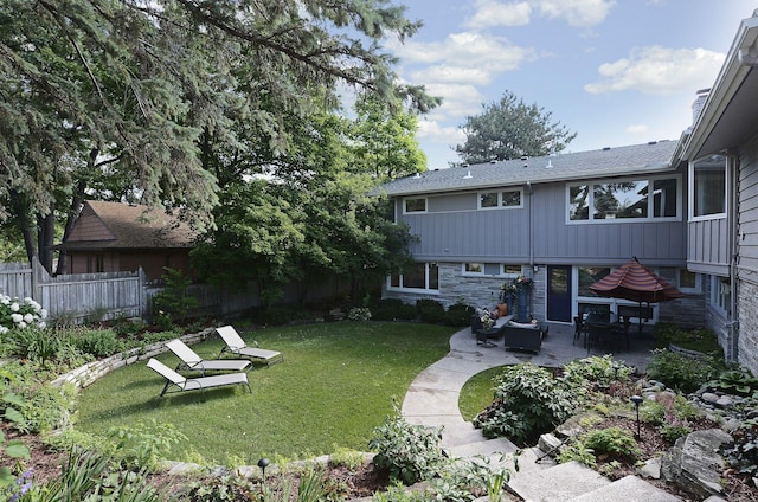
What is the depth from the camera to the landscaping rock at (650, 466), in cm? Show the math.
Opposite edges: (639, 468), (660, 468)
Physical size parallel to the image plane ~ 18.2 cm
Size in pixels = 660 - 639 = 21 px
Focal length ~ 390 px
Distance = focal length * physical size / size in pixels = 390 * 18.2 / 21 = 338.0 cm
